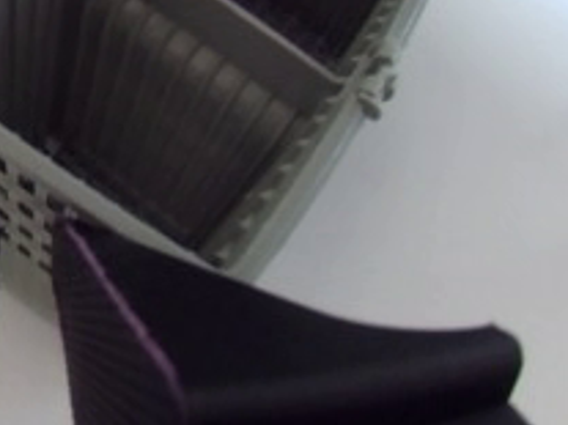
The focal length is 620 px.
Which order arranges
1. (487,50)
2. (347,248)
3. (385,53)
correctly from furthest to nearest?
(487,50)
(347,248)
(385,53)

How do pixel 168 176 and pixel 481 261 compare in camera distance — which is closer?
pixel 168 176

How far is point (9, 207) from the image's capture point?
0.417ft

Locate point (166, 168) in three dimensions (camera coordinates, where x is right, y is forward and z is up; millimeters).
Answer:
(-37, 191, 14)

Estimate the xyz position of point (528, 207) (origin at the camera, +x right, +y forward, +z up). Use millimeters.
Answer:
(128, 306, -3)

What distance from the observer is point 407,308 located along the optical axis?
10.05 inches

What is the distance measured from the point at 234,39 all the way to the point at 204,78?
1.3 cm

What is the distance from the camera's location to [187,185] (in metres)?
0.191

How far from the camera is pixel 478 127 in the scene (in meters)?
0.311

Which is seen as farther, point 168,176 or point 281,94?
point 168,176

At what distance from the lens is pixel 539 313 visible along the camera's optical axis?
0.284m

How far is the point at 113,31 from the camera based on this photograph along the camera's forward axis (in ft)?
0.525

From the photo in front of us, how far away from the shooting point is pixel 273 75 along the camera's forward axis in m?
0.155

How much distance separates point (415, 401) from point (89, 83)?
0.158 m

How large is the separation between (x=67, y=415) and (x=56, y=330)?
0.097ft

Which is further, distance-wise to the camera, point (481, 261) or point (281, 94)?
point (481, 261)

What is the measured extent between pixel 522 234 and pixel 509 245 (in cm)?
1.3

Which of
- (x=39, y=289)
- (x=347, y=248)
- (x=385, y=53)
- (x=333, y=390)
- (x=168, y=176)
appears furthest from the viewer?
(x=347, y=248)

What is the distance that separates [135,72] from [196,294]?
114 mm

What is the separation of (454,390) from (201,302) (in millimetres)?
30

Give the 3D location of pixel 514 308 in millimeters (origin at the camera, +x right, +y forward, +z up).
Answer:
(112, 279, -47)

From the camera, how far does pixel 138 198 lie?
209 mm

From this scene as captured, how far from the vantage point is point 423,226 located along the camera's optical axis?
0.898 ft
